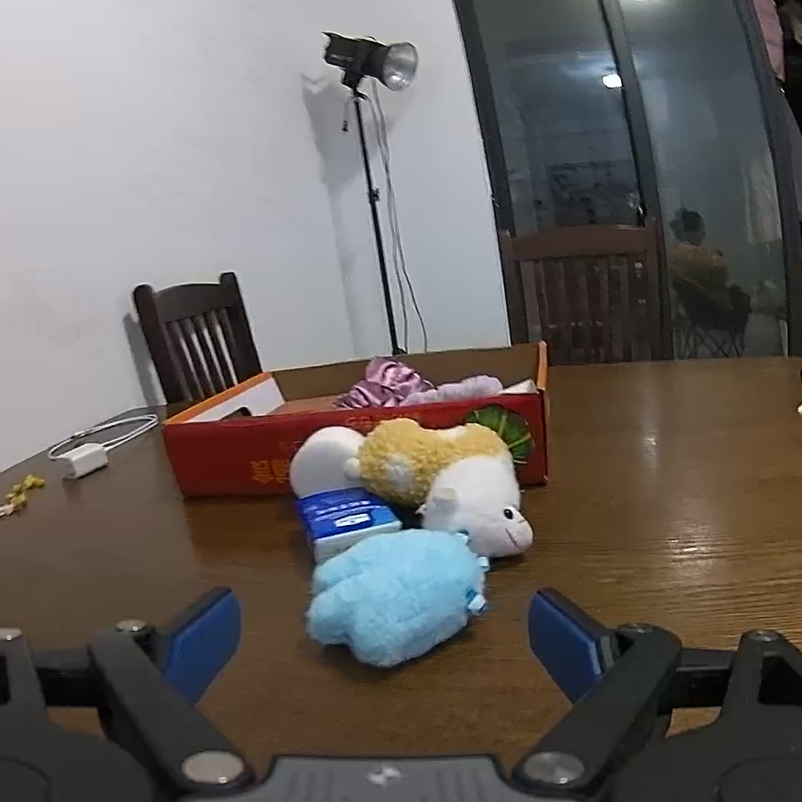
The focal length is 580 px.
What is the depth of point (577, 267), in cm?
130.6
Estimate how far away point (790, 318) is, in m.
1.768
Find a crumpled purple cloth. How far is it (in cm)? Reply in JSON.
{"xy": [389, 378], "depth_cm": 59.5}
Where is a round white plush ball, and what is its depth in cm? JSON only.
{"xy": [323, 456], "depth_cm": 40.8}
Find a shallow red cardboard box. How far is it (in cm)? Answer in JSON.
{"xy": [229, 456], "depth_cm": 47.3}
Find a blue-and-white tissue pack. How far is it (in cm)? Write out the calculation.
Position in the image: (346, 515)
Endpoints: (305, 533), (389, 507)
Apparent size = sqrt((389 - 305)^2 + (533 - 507)^2) = 88 px
Physical size: about 5.4 cm
Distance from the camera = focal length * physical size / apparent size = 580 * 5.4 / 88 = 35.6 cm
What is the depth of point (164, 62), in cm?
108.7
